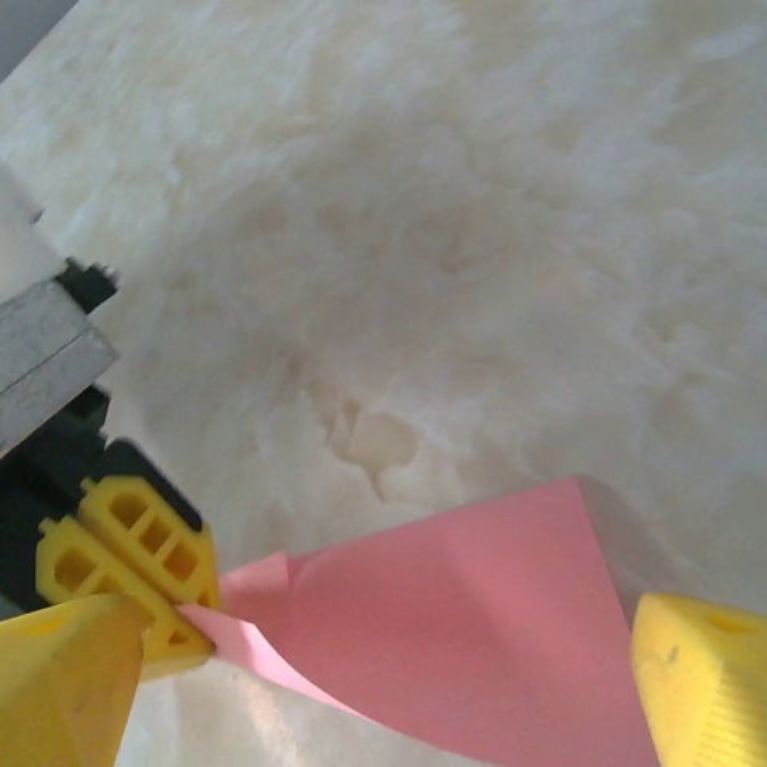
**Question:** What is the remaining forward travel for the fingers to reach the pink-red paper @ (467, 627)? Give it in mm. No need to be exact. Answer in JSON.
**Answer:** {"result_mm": 75}

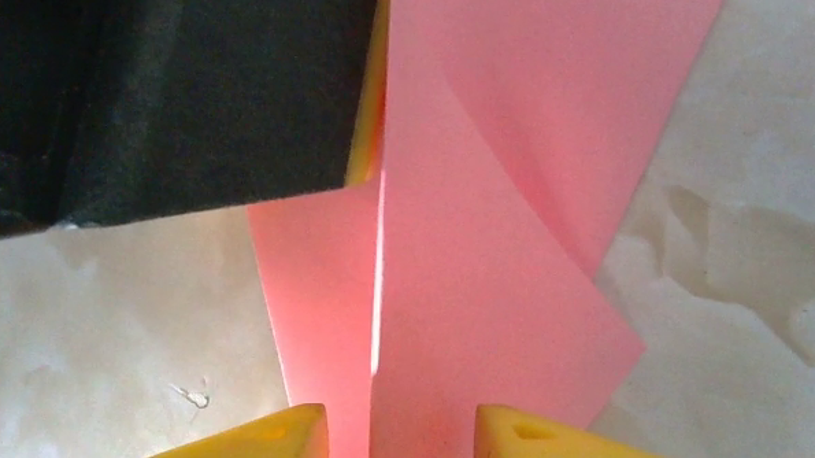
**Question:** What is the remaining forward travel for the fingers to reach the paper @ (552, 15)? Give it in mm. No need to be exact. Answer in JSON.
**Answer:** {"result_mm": 74}

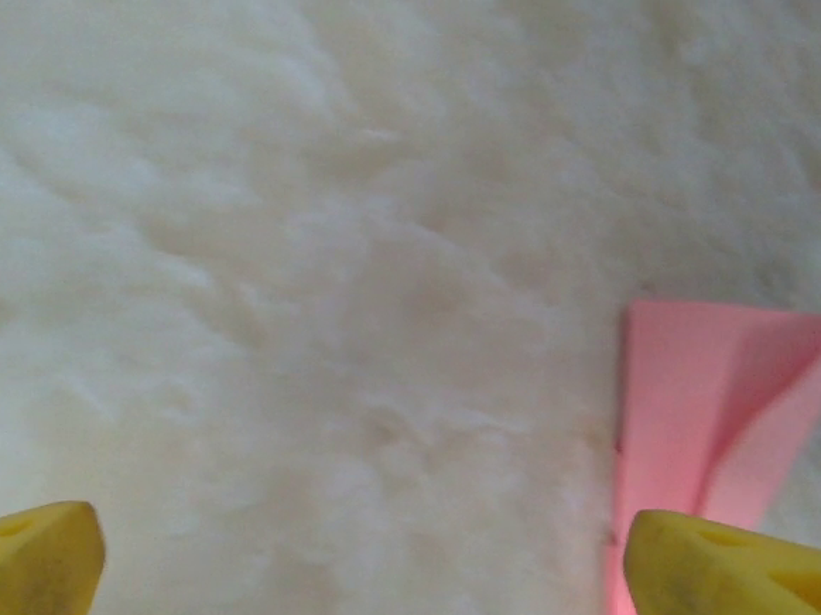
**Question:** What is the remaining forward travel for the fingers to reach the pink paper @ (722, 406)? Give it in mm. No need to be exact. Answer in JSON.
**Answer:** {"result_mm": 122}

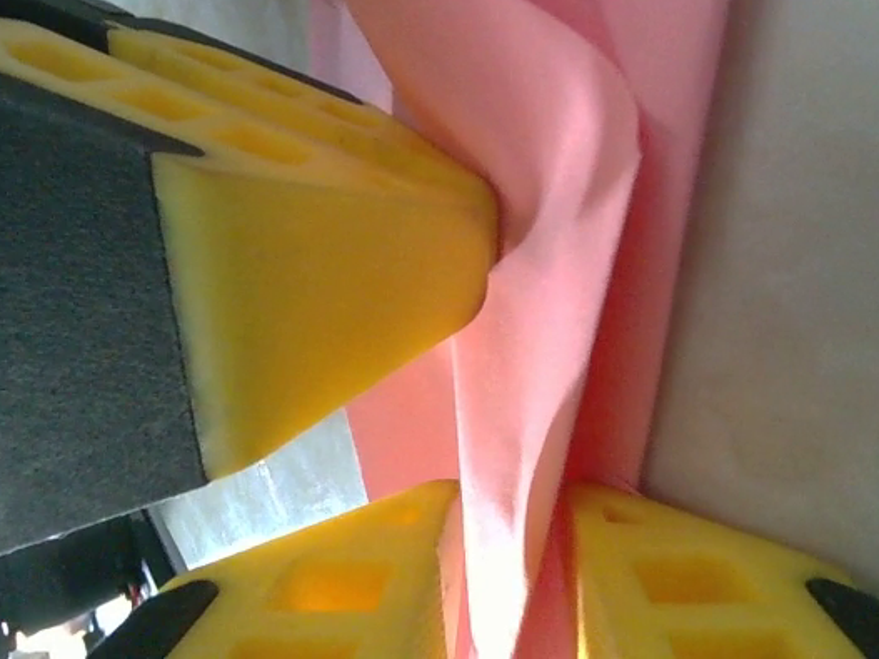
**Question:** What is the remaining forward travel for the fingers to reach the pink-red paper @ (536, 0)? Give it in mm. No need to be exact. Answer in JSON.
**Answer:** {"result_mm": 24}

